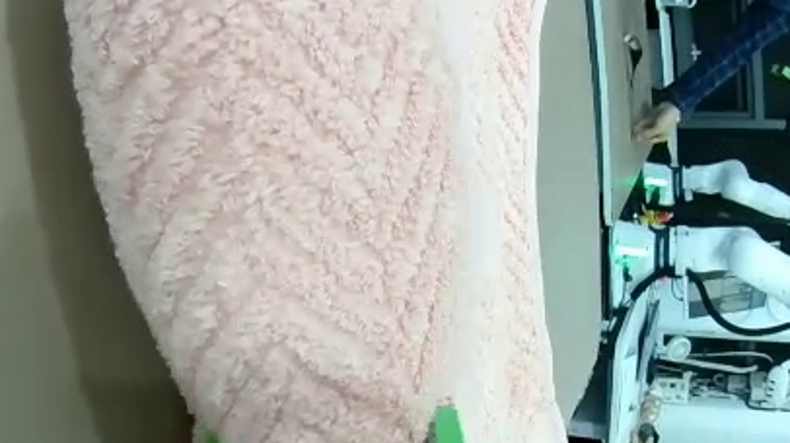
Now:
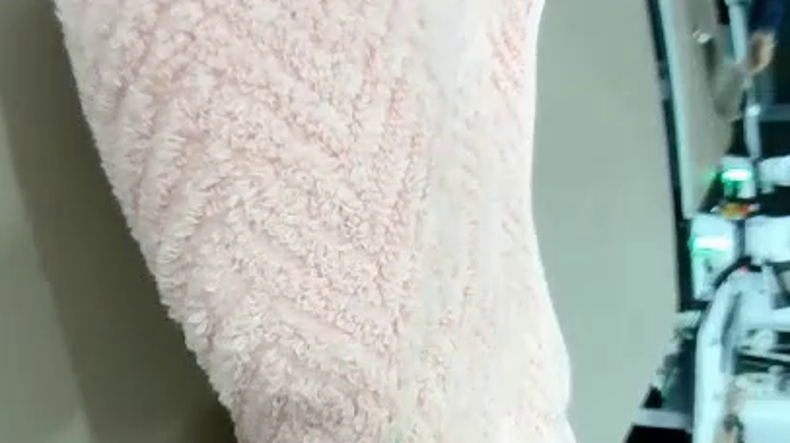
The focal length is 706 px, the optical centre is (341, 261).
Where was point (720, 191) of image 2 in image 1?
[642, 198]
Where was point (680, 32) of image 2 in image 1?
[608, 31]
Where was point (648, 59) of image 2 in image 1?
[585, 58]
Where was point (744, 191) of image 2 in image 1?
[665, 198]
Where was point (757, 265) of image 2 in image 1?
[679, 274]
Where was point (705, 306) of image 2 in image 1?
[623, 313]
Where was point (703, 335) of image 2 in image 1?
[621, 344]
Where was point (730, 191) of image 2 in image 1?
[651, 198]
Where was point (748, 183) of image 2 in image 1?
[668, 190]
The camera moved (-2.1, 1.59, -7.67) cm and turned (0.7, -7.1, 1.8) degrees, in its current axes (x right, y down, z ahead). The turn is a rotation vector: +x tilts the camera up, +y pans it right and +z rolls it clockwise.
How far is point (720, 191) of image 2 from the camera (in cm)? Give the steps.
Same point in image 1: (642, 198)
Lens distortion: too large to triangulate
Estimated depth ≈ 203.6 cm
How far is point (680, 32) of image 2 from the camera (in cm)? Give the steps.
Same point in image 1: (608, 31)
Lens distortion: too large to triangulate
Estimated depth ≈ 150.0 cm
